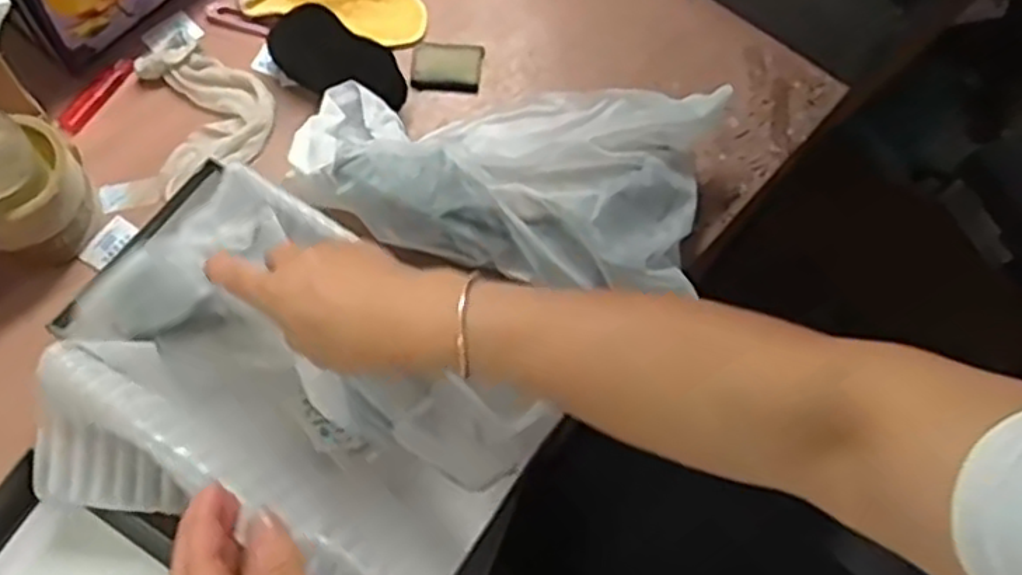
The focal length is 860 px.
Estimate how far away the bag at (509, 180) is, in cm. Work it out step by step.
Edges: (291, 189), (699, 189)
Physical size ≈ 30.5 cm
Size in the image = 699 - 291 = 408 px
Distance from the camera = focal length × physical size / size in the image = 860 × 30.5 / 408 = 64.3 cm
